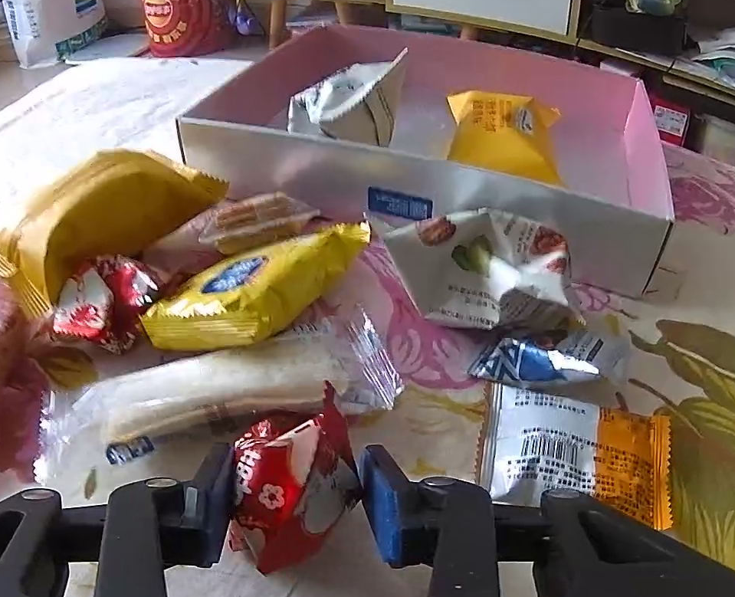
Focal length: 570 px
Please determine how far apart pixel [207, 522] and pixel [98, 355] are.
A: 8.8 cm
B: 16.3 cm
B: 16.3 cm
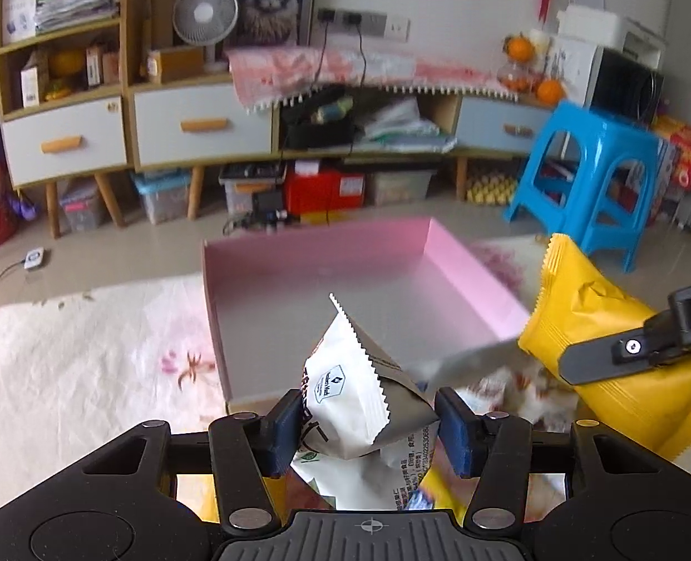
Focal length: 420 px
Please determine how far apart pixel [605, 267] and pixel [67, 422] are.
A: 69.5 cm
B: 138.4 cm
B: 138.4 cm
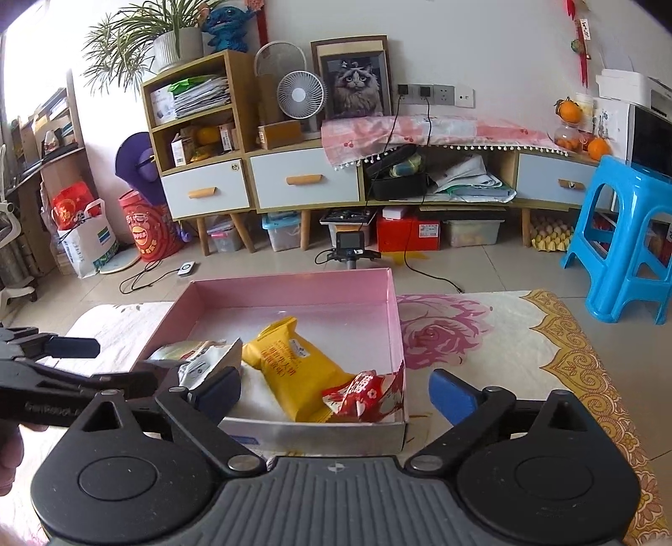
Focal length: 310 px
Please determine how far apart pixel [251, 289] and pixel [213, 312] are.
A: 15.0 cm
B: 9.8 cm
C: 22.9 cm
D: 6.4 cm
D: 6.4 cm
